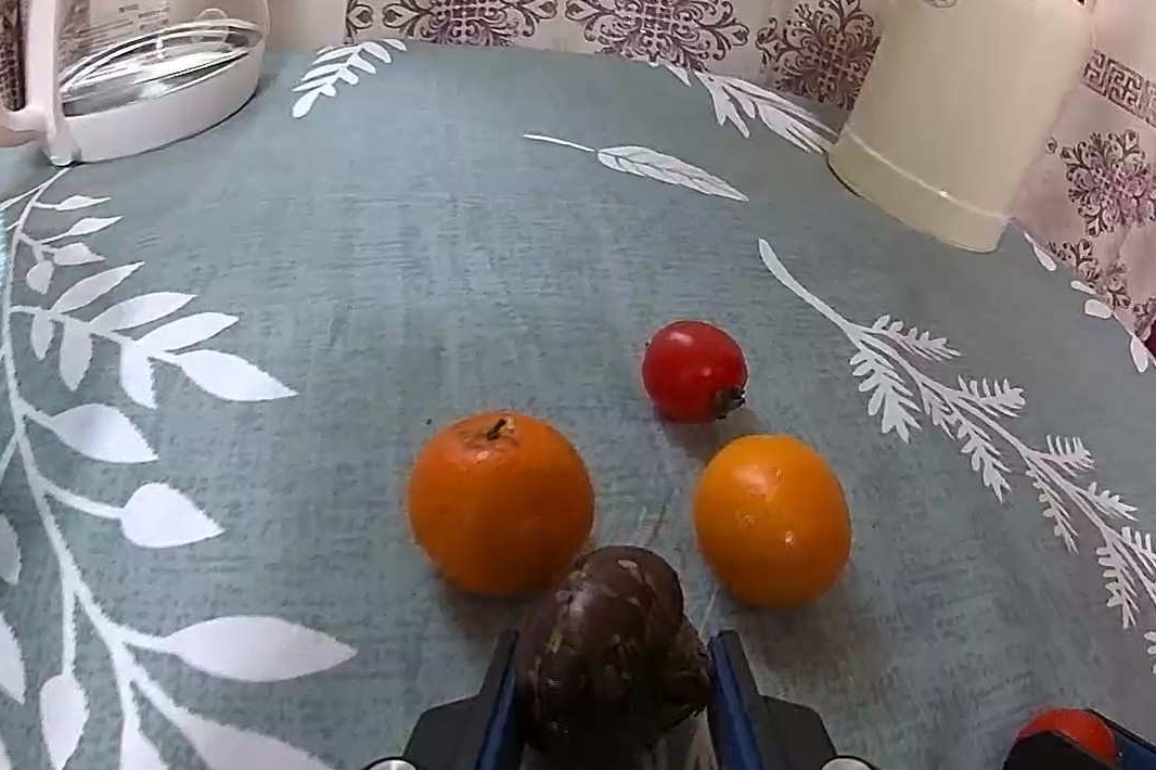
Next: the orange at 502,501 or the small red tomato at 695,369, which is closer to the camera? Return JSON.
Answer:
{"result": "orange"}
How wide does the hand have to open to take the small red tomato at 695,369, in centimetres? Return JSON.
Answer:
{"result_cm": 2.9}
